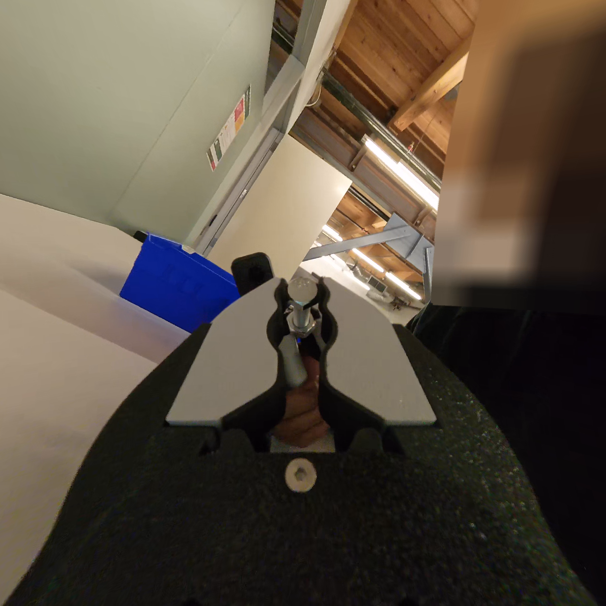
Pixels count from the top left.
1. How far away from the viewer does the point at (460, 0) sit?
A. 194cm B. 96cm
A
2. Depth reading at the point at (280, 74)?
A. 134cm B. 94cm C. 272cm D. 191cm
D
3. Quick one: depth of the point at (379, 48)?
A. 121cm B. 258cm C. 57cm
B
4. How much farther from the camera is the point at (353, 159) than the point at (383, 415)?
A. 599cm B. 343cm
B
